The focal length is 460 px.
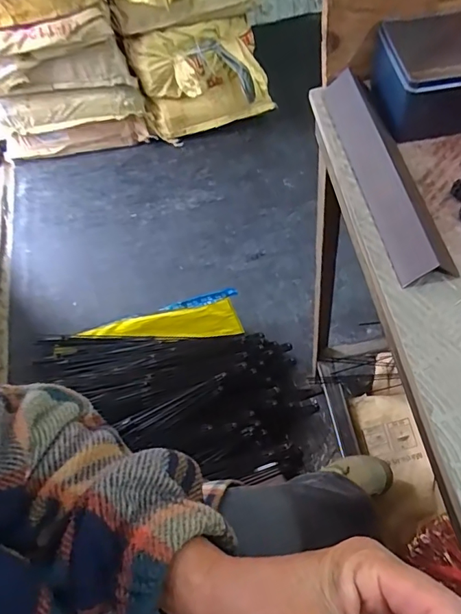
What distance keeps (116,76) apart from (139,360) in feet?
3.216

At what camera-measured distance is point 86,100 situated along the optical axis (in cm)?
168.1

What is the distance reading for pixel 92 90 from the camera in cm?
166.5

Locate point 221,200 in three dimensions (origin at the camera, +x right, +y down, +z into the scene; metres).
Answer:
(-0.017, -0.342, 1.606)

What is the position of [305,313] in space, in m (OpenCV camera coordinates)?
(0.217, 0.025, 1.287)

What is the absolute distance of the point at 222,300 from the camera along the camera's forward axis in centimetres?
125.9

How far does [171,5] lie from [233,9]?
199 millimetres

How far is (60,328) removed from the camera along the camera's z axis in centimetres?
148.5

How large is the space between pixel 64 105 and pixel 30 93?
0.317 ft

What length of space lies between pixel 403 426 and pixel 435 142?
27.70 inches

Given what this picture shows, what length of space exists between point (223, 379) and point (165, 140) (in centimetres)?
111.5

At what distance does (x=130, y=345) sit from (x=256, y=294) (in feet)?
1.270

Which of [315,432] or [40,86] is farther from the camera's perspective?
[40,86]

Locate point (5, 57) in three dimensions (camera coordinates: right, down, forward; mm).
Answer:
(-645, -722, 1580)

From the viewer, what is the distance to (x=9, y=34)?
5.031ft

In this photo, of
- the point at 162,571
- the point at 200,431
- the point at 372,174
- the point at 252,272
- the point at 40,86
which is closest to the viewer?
the point at 162,571

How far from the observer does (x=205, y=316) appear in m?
1.280

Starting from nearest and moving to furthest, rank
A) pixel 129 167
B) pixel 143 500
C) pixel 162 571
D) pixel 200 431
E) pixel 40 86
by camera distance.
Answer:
pixel 162 571 < pixel 143 500 < pixel 200 431 < pixel 40 86 < pixel 129 167

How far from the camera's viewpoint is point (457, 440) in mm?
300

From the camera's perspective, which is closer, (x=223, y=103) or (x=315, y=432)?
(x=315, y=432)

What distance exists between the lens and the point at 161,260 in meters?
1.497

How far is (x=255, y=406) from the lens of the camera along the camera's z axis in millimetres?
1038

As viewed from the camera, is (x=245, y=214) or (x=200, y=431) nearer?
(x=200, y=431)
